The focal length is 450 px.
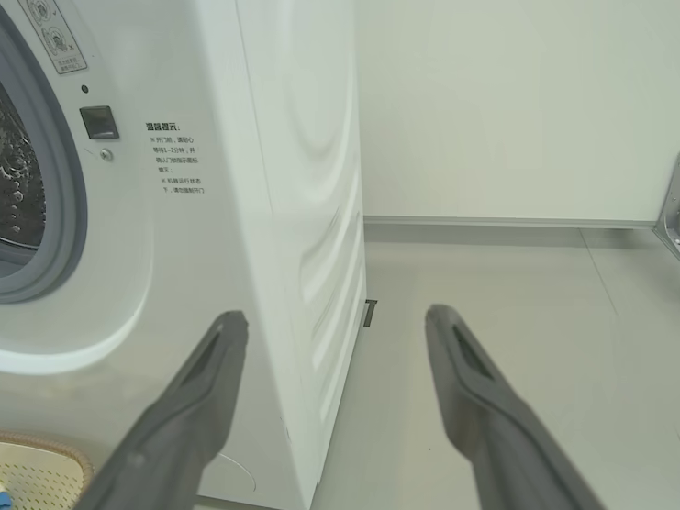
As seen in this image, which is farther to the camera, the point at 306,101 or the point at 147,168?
the point at 306,101

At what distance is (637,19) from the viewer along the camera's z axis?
2.453 ft

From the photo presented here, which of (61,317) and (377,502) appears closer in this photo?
(61,317)

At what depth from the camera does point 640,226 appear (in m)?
0.938

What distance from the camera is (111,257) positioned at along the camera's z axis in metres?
0.366

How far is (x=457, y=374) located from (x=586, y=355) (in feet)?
2.435

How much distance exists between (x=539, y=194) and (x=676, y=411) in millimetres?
461

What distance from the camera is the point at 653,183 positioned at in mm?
887

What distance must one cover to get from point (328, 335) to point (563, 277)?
57.6 centimetres

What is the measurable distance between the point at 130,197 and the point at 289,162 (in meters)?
0.124

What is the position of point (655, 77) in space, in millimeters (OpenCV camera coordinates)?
(543, -306, 788)

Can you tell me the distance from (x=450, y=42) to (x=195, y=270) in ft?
2.220

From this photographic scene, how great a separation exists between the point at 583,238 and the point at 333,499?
79.4cm

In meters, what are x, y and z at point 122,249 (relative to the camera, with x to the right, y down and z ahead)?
(-0.170, -0.005, 0.357)

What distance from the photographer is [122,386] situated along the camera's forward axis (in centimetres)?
43.0

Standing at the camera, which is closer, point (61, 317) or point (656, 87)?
point (61, 317)

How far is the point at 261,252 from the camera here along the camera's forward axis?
33.4cm

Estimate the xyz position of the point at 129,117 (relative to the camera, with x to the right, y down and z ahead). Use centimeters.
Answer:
(-12.5, -8.2, 27.3)

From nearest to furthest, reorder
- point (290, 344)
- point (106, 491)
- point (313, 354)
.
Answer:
point (106, 491) < point (290, 344) < point (313, 354)

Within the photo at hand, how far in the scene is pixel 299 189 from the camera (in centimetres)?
40.7

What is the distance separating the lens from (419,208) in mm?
983

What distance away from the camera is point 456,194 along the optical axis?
956 mm

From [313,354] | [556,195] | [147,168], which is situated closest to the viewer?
[147,168]
